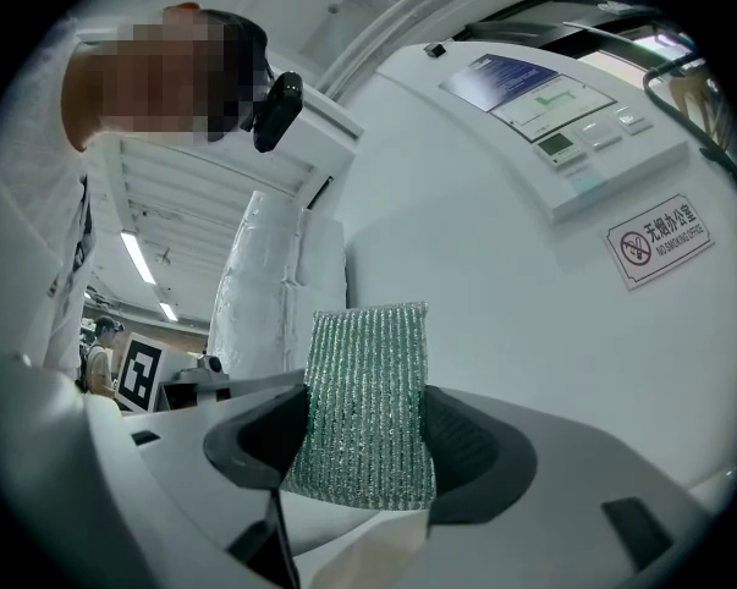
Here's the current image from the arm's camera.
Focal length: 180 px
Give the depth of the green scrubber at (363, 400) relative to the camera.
Roughly 9 cm from the viewpoint.
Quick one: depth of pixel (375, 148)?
Roughly 88 cm.
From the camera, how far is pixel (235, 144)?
100 cm, roughly.
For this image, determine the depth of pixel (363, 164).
Roughly 92 cm from the viewpoint.
